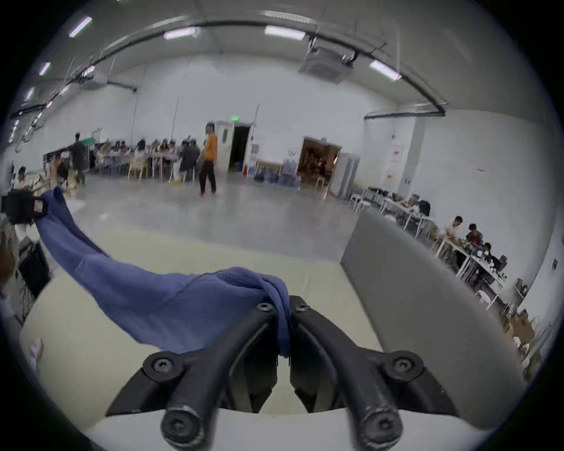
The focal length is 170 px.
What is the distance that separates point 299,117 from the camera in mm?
5574

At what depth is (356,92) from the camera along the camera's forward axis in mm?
5083

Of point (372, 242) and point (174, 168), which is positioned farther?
point (174, 168)

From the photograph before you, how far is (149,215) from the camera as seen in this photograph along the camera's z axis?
2092mm

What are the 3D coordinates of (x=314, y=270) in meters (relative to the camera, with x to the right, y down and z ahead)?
(0.224, 0.308, 1.102)

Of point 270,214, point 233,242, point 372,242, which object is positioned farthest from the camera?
point 270,214

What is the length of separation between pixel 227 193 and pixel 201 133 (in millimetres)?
3733

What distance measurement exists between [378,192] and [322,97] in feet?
14.183

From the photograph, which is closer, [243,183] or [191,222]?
[191,222]

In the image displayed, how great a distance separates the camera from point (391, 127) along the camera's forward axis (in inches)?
226.49

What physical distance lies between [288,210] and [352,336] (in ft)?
10.090

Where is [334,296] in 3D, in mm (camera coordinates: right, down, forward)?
(310, 418, 906)

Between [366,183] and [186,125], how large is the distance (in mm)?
8068

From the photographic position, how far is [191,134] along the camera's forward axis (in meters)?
5.371

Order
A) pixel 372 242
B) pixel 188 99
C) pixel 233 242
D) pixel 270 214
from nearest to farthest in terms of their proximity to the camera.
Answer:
pixel 372 242 < pixel 233 242 < pixel 270 214 < pixel 188 99

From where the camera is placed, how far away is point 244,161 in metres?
6.148

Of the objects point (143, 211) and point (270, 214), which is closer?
point (143, 211)

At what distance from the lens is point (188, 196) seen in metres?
3.140

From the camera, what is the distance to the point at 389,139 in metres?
5.996

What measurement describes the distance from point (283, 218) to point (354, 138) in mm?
5465

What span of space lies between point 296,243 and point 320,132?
5.433 meters

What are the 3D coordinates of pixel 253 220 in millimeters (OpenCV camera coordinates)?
(-478, -92, 2792)

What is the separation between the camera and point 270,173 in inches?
233.45
